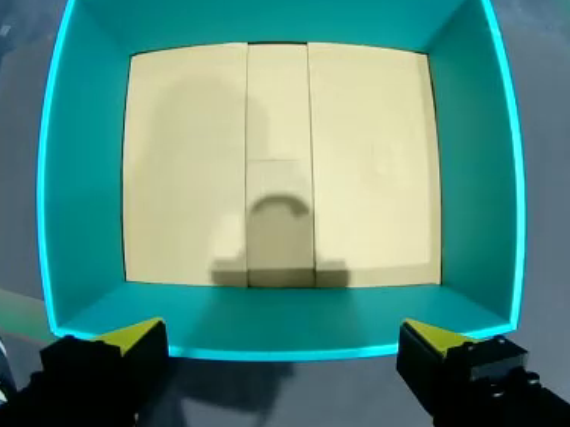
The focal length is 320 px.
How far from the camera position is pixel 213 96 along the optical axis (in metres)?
0.324

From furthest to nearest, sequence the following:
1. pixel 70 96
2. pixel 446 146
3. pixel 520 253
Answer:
pixel 446 146, pixel 70 96, pixel 520 253

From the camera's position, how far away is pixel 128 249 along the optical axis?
1.084 ft

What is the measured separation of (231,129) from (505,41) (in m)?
0.391

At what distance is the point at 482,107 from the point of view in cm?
22.9

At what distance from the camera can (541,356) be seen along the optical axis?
0.334m

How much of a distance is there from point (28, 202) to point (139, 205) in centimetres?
18.8

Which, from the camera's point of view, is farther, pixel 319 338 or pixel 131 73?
pixel 131 73

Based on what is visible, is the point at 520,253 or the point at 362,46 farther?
the point at 362,46

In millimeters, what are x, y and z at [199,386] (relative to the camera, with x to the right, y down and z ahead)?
(-104, 207, 337)

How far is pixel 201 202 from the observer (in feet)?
1.077

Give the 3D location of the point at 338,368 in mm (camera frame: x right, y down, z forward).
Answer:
(59, 178, 335)

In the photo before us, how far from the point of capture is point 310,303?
284 mm

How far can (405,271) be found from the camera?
1.077ft

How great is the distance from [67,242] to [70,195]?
41 millimetres

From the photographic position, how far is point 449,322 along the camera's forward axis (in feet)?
0.707

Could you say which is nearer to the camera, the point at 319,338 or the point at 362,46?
the point at 319,338

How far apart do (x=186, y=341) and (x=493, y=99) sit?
0.981 feet

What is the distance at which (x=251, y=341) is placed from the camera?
0.208 m

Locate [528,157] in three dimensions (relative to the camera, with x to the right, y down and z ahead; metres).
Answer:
(0.316, -0.073, 0.328)

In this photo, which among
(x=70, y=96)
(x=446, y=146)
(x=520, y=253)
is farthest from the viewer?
(x=446, y=146)

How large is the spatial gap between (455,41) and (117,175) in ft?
1.249

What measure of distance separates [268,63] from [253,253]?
204mm
